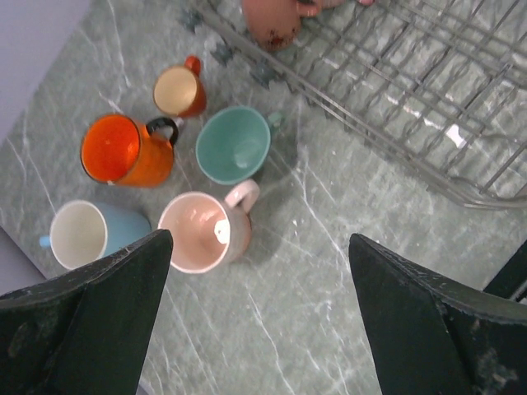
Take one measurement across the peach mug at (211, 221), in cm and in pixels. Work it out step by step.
Physical size ≈ 7.7 cm
Endpoints: (205, 193), (220, 263)
Size in pixels = √((220 - 205)² + (263 - 193)²) = 72 px
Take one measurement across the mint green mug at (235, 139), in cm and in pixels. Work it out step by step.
Physical size ≈ 9.6 cm
Endpoints: (216, 182), (250, 107)
Size in pixels = √((250 - 216)² + (182 - 107)²) = 82 px
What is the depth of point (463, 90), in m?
0.370
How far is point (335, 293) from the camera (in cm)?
39.2
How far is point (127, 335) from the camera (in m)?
0.103
